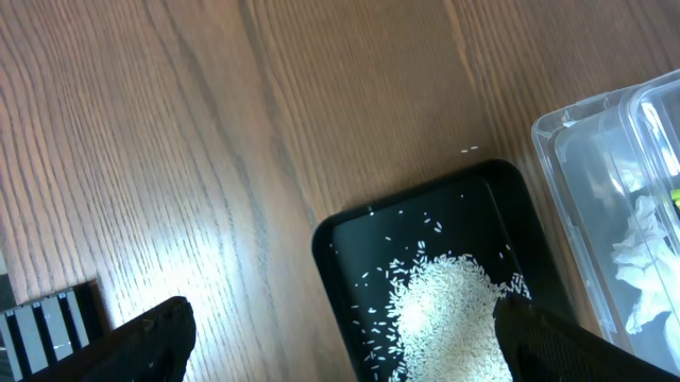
Prompt: left or right to line up w/ the black tray located at 475,201?
Response: right

Prompt: find the forward offset of the black tray located at 475,201 from the fingertips along the approach axis
Give it in metres. Leave out the unit.
Response: 0.22

